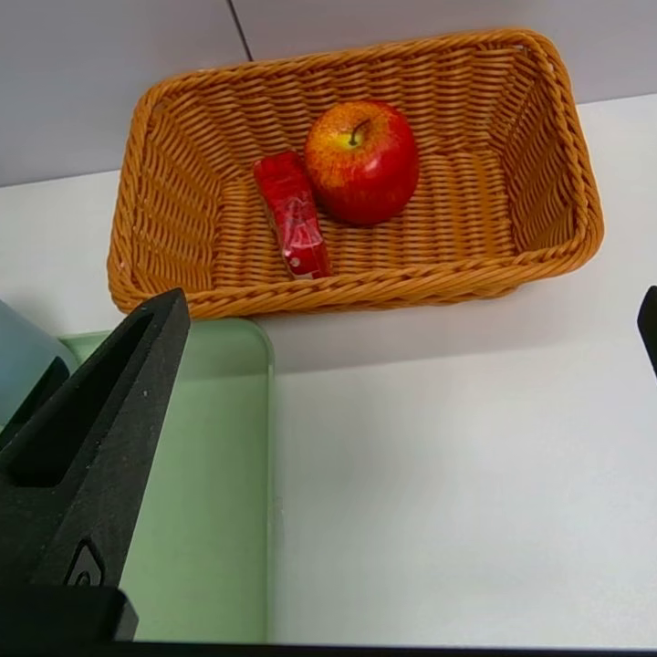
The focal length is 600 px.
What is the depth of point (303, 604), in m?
0.348
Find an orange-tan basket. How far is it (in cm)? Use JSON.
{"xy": [495, 229], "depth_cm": 42.8}
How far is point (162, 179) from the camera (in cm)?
41.9
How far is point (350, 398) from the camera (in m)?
0.405
